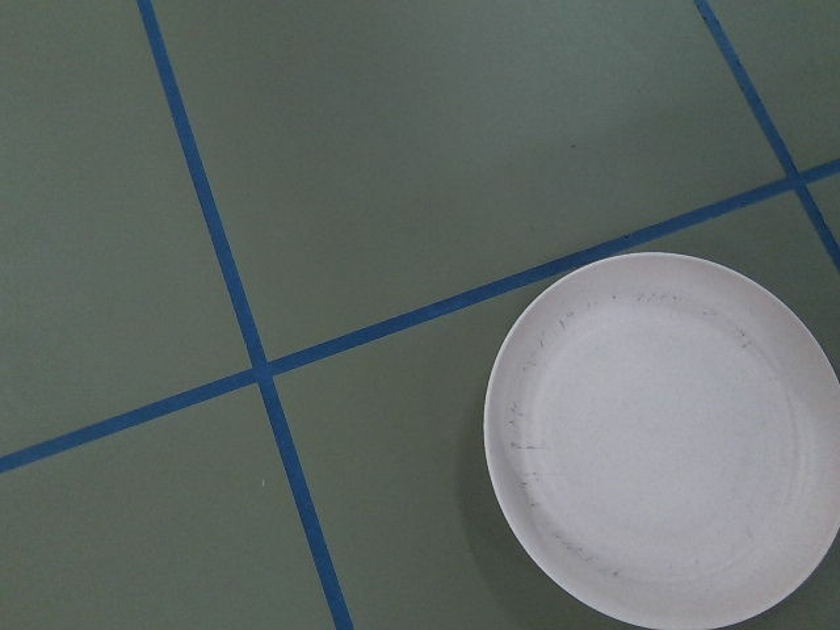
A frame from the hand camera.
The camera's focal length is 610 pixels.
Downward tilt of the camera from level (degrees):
77
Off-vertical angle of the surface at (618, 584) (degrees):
69
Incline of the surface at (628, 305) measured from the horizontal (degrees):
18
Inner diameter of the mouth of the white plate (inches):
9
